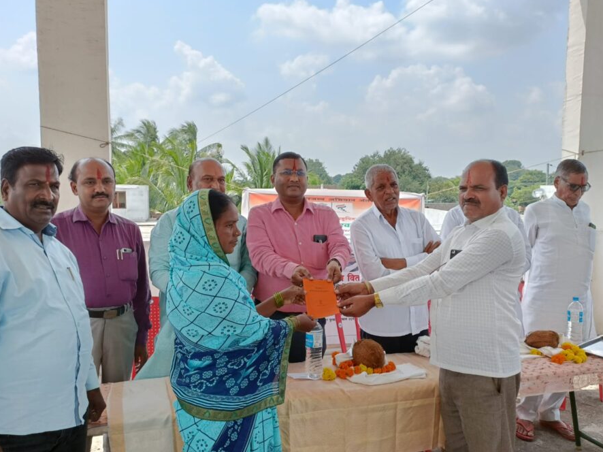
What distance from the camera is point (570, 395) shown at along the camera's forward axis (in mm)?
3866

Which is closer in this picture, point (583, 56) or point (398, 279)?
point (398, 279)

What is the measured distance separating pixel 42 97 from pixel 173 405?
390 cm

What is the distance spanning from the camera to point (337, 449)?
8.18ft

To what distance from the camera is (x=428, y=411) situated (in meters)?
2.65

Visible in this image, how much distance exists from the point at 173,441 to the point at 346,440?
3.11ft

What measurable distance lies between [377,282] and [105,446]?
2.12 m

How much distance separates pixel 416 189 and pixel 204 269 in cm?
3749

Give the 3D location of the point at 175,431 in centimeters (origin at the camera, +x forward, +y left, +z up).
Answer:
(224, 64, -104)

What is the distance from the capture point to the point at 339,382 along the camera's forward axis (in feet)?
8.64

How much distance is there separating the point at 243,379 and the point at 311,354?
0.88 metres

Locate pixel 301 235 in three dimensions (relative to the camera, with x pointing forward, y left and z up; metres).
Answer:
(3.36, 0.00, -0.07)

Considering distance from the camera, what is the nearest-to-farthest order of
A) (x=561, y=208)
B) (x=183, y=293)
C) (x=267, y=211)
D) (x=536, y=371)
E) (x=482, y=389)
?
(x=183, y=293)
(x=482, y=389)
(x=536, y=371)
(x=267, y=211)
(x=561, y=208)

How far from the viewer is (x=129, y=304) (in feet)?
10.1

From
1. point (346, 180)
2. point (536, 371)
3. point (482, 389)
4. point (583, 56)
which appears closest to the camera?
point (482, 389)

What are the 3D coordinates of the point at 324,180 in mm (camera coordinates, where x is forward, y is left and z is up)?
(43926, -2278, 4463)

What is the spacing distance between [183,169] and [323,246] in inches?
622

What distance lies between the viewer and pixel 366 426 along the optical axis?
253cm

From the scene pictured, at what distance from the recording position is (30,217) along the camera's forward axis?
5.99 feet

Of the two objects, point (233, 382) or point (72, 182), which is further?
point (72, 182)

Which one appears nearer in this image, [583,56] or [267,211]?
[267,211]

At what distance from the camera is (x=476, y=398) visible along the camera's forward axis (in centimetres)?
237

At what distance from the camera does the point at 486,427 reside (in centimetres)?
236
